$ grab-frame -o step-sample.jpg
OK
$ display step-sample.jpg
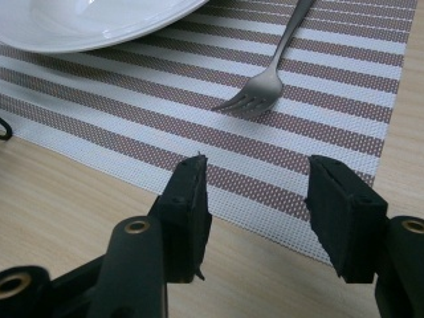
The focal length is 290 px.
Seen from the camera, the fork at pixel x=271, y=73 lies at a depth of 0.181 m.
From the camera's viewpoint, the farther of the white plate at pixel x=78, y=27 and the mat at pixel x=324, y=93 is the white plate.
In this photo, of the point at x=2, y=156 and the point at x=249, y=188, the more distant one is the point at x=2, y=156.
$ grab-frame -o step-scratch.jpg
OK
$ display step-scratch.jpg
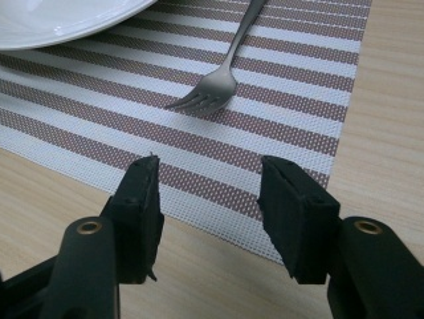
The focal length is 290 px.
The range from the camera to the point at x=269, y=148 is 0.155 m.
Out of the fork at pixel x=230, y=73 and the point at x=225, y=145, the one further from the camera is the fork at pixel x=230, y=73.
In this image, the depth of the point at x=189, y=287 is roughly 0.123 m.
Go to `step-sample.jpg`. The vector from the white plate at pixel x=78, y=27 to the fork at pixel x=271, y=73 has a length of 0.167 m.
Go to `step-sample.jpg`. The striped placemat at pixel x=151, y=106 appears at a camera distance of 0.190 m.
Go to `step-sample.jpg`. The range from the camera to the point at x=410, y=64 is 0.166 m.
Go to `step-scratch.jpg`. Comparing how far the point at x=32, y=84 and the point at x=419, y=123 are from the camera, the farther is the point at x=32, y=84.
